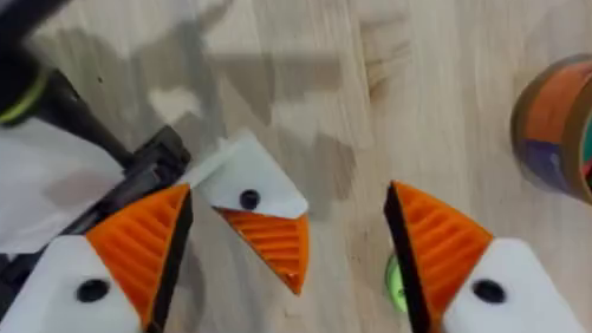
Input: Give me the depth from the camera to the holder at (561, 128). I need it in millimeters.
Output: 367 mm.
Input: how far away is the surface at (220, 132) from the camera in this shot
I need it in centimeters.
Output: 39.6 cm.
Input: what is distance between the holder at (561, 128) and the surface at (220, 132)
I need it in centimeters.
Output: 29.1 cm.
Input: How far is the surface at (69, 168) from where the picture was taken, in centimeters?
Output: 17.2 cm.
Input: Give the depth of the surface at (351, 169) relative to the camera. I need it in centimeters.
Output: 42.4 cm.
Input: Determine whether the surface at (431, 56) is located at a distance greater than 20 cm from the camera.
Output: Yep.
